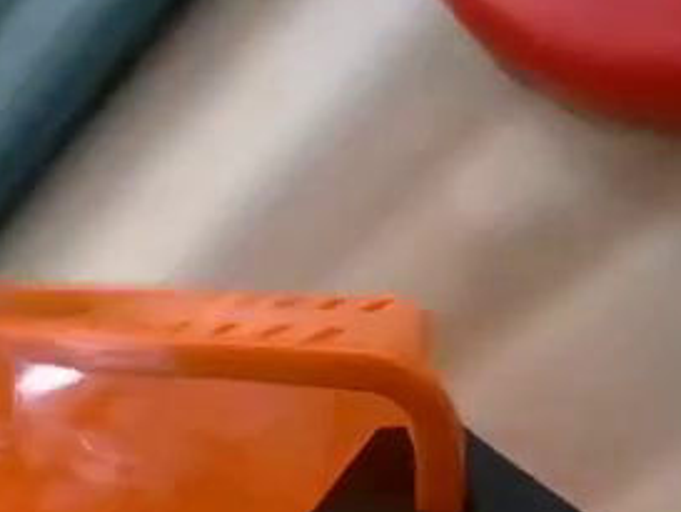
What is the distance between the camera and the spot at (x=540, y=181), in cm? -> 19.2 cm
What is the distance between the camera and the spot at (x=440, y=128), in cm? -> 20.8 cm
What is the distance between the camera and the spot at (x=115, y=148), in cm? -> 26.9 cm
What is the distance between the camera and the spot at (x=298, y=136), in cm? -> 23.1 cm
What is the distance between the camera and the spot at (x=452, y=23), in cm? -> 21.1 cm
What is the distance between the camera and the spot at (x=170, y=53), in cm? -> 26.1 cm
